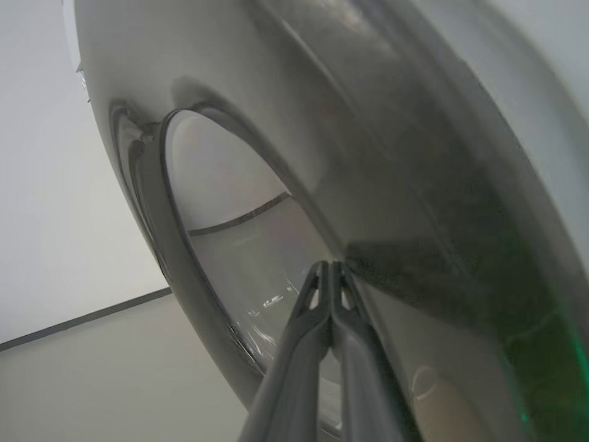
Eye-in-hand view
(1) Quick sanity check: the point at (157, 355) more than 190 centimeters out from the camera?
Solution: Nope.
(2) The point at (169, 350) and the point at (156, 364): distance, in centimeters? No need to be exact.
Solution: 6
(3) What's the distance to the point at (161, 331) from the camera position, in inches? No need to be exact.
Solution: 46
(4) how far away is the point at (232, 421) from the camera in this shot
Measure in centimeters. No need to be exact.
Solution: 67
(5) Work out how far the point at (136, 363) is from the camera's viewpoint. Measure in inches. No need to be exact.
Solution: 41
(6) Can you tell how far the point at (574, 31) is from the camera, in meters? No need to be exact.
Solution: 0.08
